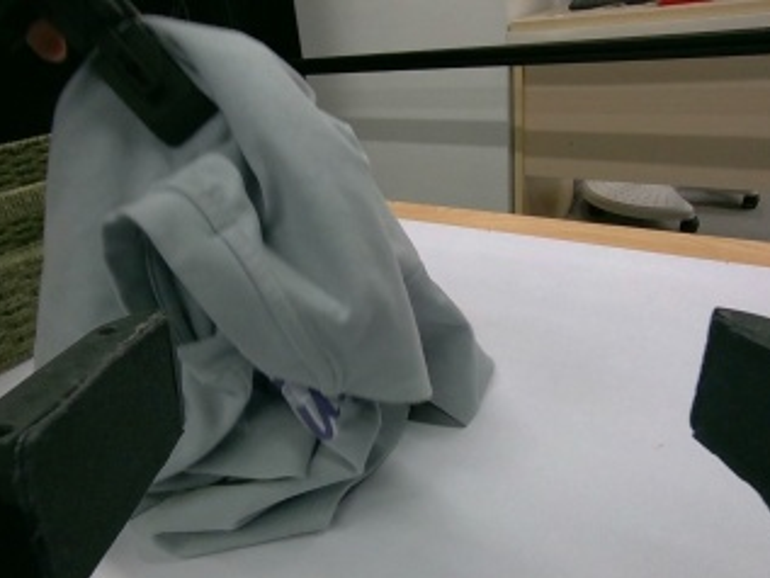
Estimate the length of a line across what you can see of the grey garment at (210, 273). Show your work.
Actual size ≈ 20.9 cm
Edge pixels: (86, 69), (344, 492)
Size in the image = √((344 - 86)² + (492 - 69)²) = 495 px
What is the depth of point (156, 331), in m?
0.08
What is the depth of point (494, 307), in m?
0.39
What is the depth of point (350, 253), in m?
0.19
